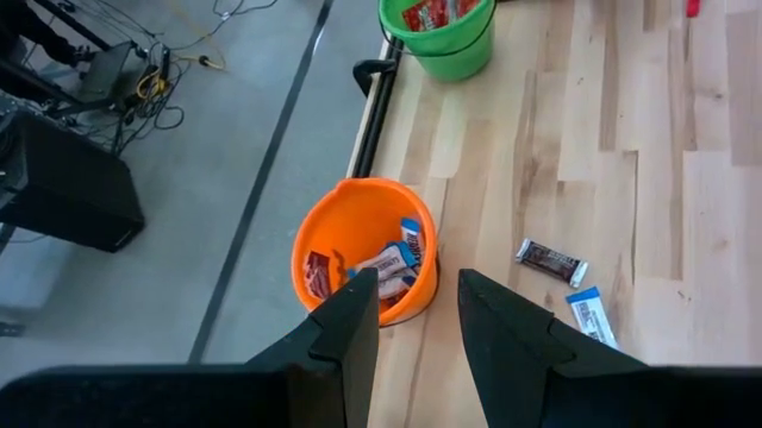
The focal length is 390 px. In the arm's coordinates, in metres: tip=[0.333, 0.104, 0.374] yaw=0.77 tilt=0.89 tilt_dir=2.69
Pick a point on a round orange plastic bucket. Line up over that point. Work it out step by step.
Round orange plastic bucket: pixel (350, 225)
Going straight down, the gripper lands at: (529, 378)
Offset right in the image ≈ -0.183 m
Offset up in the image ≈ 0.182 m
Image right, in the arm's axes = (cos(yaw), sin(yaw)) = (cos(0.77), sin(0.77)) = (0.718, 0.696)
Image up, in the arm's axes = (-sin(yaw), cos(yaw)) = (-0.696, 0.718)
Move = offset right · image right + offset up · image up = -0.183 · (0.718, 0.696) + 0.182 · (-0.696, 0.718) = (-0.258, 0.003) m
New position = tip + move = (0.333, 0.104) + (-0.258, 0.003) = (0.075, 0.107) m
Distance to move = √((-0.258)² + 0.003²) = 0.258 m
Already lined up (within 0.02 m)? 0.258 ≥ 0.02, so no
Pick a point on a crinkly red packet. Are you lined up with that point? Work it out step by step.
Crinkly red packet: pixel (316, 263)
Going straight down, the gripper lands at: (529, 378)
Offset right in the image ≈ -0.217 m
Offset up in the image ≈ 0.128 m
Image right, in the arm's axes = (cos(yaw), sin(yaw)) = (cos(0.77), sin(0.77)) = (0.718, 0.696)
Image up, in the arm's axes = (-sin(yaw), cos(yaw)) = (-0.696, 0.718)
Move = offset right · image right + offset up · image up = -0.217 · (0.718, 0.696) + 0.128 · (-0.696, 0.718) = (-0.245, -0.059) m
New position = tip + move = (0.333, 0.104) + (-0.245, -0.059) = (0.088, 0.045) m
Distance to move = √((-0.245)² + (-0.059)²) = 0.252 m
Lined up (within 0.02 m)? 0.252 ≥ 0.02, so no
